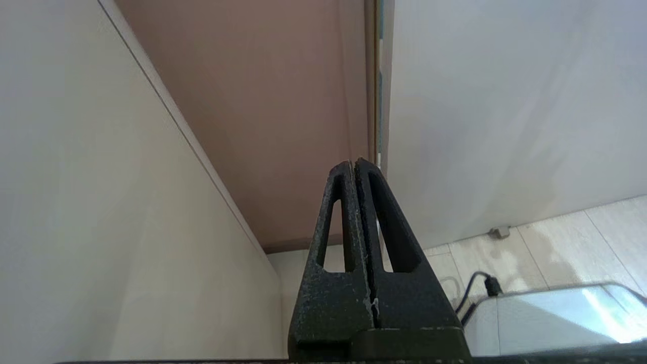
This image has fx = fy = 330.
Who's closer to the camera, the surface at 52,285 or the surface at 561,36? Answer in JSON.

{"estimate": "surface at 52,285"}

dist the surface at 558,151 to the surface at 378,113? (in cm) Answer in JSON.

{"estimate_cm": 36.1}

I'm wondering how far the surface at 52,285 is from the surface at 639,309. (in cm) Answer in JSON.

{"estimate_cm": 72.1}

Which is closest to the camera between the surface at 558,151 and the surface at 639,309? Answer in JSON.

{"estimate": "surface at 639,309"}

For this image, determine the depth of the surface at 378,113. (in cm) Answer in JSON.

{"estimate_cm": 49.4}

